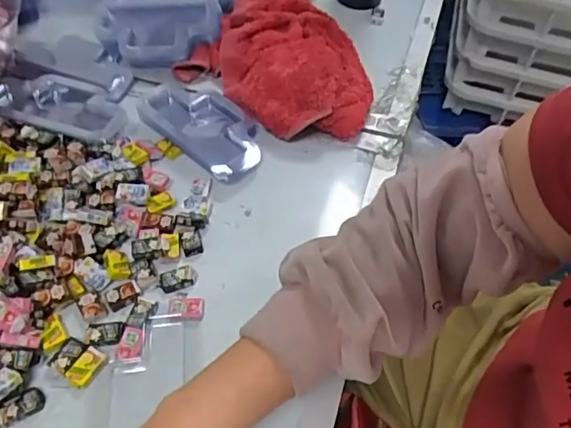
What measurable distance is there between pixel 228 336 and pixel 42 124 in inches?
10.85

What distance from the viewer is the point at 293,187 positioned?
0.507m

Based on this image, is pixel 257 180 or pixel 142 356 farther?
pixel 257 180

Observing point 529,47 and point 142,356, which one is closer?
point 142,356

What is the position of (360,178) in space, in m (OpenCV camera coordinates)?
(0.076, -0.035, 0.516)

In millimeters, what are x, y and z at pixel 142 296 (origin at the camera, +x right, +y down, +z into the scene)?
(-115, 67, 425)

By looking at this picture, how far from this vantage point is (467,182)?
0.292 meters

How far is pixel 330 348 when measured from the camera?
318 mm

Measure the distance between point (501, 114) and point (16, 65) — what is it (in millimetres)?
724

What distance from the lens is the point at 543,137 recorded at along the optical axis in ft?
0.834

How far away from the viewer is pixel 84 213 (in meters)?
0.458

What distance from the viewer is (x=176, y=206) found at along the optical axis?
485 millimetres

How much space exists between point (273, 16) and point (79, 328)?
40.5 cm

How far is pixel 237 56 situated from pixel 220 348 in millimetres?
331

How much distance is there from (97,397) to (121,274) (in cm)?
9.9

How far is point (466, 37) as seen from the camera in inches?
31.95

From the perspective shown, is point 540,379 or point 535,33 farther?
point 535,33

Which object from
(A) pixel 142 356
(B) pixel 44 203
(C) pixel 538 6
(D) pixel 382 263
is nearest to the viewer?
(D) pixel 382 263

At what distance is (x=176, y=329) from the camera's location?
1.346 ft

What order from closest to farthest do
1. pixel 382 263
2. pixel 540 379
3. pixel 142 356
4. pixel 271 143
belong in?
pixel 540 379
pixel 382 263
pixel 142 356
pixel 271 143

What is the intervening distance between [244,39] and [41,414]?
0.419 meters

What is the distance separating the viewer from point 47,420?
1.206 feet

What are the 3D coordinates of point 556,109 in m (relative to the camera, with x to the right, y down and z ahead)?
(0.137, -0.053, 0.254)
